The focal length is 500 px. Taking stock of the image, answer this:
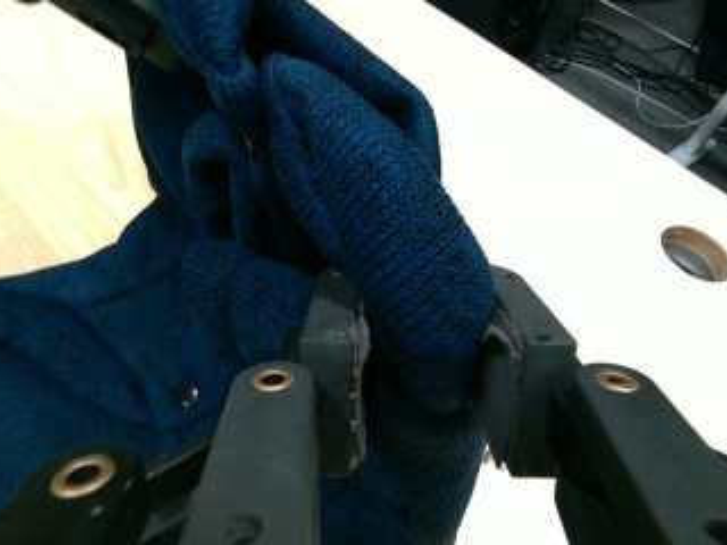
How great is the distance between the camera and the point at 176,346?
221 mm

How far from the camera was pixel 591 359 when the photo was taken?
26.8cm

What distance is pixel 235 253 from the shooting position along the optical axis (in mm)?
136

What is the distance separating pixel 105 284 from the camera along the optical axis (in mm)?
232

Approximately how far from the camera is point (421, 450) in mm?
99

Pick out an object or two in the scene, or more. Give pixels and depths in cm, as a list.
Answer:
- small dark snap button [187,396]: 21.3 cm

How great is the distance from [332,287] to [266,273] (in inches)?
1.30

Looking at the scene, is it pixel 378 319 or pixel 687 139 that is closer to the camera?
pixel 378 319

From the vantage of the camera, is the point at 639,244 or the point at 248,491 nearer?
the point at 248,491

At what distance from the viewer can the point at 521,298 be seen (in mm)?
88

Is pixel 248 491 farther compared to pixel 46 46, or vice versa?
pixel 46 46

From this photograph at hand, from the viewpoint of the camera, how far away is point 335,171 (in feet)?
0.284

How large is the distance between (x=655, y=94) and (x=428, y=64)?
185.8cm

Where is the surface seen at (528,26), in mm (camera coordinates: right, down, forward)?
(617, -922, 1825)

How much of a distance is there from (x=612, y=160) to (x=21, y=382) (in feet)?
1.351

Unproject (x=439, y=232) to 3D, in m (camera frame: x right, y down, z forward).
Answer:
(0.013, -0.007, 0.083)

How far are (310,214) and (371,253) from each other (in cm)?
1.5

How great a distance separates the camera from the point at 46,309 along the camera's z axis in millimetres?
227
